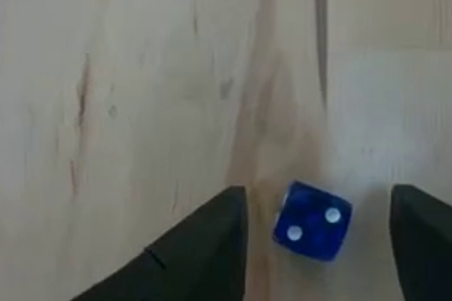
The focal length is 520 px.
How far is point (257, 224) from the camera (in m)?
0.116
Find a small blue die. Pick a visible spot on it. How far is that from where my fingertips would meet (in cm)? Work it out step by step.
Where the fingertips would meet: at (323, 204), depth ~ 11.0 cm
Small blue die: at (314, 223), depth ~ 11.2 cm
Ahead = object depth - fingertip depth = 11.2 - 11.0 = 0.2 cm
Right of the fingertips ~ -0.2 cm
Down from the fingertips ~ 0.4 cm
Total distance = sqrt(ahead**2 + right**2 + down**2) = sqrt(0.2**2 + (-0.2)**2 + 0.4**2) = 0.5 cm
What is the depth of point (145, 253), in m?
0.073
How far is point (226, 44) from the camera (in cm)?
12.1
